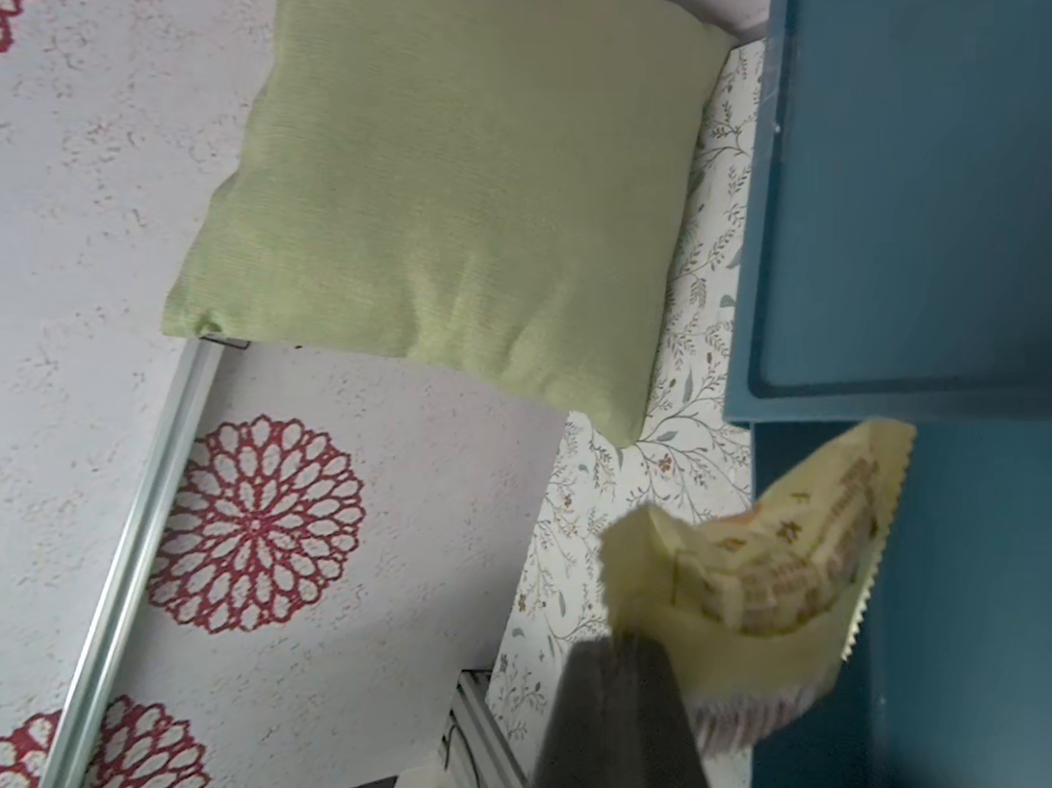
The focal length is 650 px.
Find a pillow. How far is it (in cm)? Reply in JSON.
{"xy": [447, 212], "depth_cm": 51.8}
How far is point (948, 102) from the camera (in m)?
0.170
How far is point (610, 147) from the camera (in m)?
0.570
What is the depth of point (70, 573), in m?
0.587
